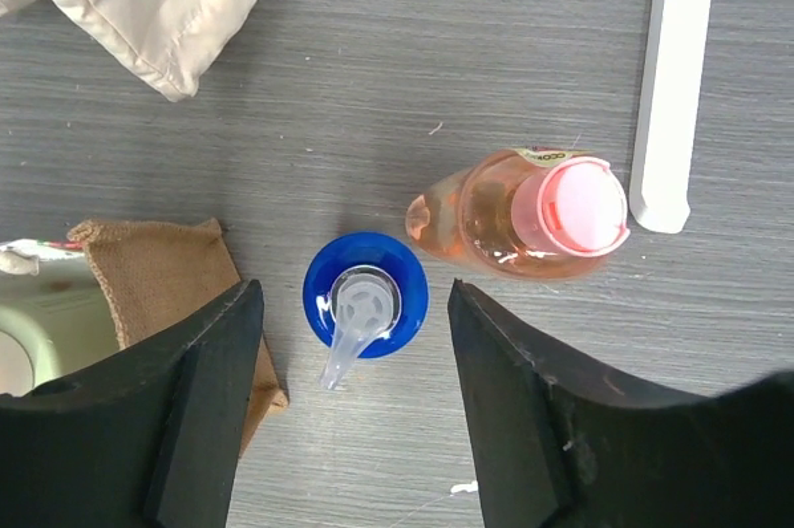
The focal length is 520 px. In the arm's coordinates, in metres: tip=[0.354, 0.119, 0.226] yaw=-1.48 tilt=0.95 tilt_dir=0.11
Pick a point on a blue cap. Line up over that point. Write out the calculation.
Blue cap: at (365, 295)
Going straight down, the gripper lands at: (358, 289)
Error right in the image ≈ 0.002 m
Error up in the image ≈ -0.001 m
Image right, in the arm's axes = (cos(yaw), sin(yaw)) = (cos(-1.48), sin(-1.48)) = (0.091, -0.996)
Image up, in the arm's axes = (-sin(yaw), cos(yaw)) = (0.996, 0.091)
Move = error right × image right + error up × image up = 0.002 × (0.091, -0.996) + (-0.001) × (0.996, 0.091) = (-0.001, -0.002) m
New position = tip + move = (0.354, 0.119) + (-0.001, -0.002) = (0.353, 0.117) m
Distance to move = √((-0.001)² + (-0.002)²) = 0.002 m
Lined up already (within 0.02 m)? 0.002 < 0.02, so yes
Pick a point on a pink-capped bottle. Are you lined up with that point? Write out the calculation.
Pink-capped bottle: at (568, 207)
Going straight down, the gripper lands at: (358, 289)
Error right in the image ≈ 0.063 m
Error up in the image ≈ 0.025 m
Image right, in the arm's axes = (cos(yaw), sin(yaw)) = (cos(-1.48), sin(-1.48)) = (0.091, -0.996)
Image up, in the arm's axes = (-sin(yaw), cos(yaw)) = (0.996, 0.091)
Move = error right × image right + error up × image up = 0.063 × (0.091, -0.996) + 0.025 × (0.996, 0.091) = (0.031, -0.060) m
New position = tip + move = (0.354, 0.119) + (0.031, -0.060) = (0.385, 0.059) m
Distance to move = √(0.031² + (-0.060)²) = 0.068 m
Lined up (within 0.02 m)? 0.068 ≥ 0.02, so no
